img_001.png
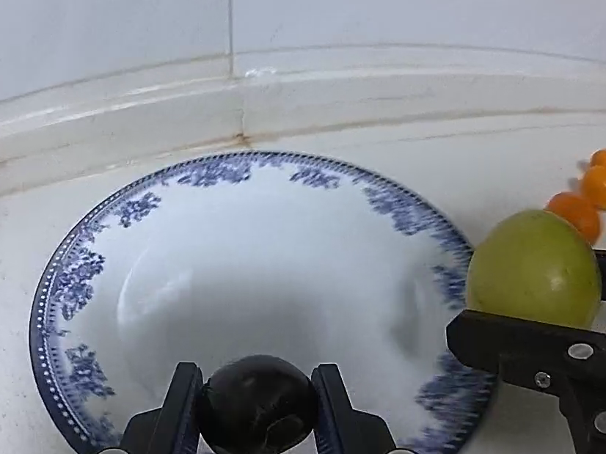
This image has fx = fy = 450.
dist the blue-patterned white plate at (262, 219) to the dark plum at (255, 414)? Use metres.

0.158 meters

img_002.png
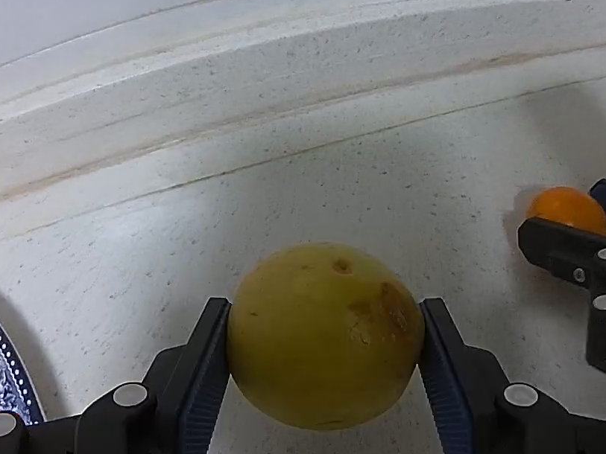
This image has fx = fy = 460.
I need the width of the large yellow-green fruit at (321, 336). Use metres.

0.043 meters

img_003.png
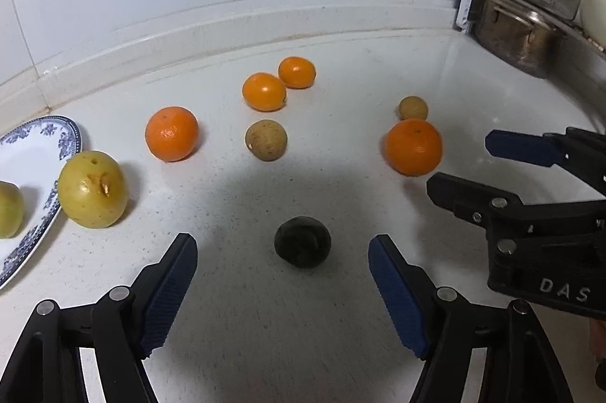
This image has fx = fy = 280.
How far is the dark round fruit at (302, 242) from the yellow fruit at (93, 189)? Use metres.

0.116 meters

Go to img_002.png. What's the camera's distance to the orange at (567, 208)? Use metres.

0.157 meters

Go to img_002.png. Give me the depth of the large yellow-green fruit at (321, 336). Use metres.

0.087 meters

